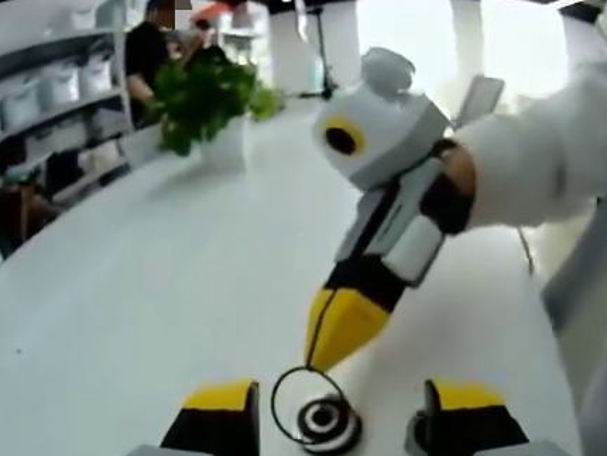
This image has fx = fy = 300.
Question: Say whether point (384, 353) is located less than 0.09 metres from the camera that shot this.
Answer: Nope

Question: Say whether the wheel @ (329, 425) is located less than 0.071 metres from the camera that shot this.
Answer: Nope

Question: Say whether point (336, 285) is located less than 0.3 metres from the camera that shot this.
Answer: Yep

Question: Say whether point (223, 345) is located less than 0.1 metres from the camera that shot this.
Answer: Nope

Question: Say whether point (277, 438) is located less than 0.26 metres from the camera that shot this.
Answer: Yep

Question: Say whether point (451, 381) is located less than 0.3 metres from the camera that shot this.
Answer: Yep

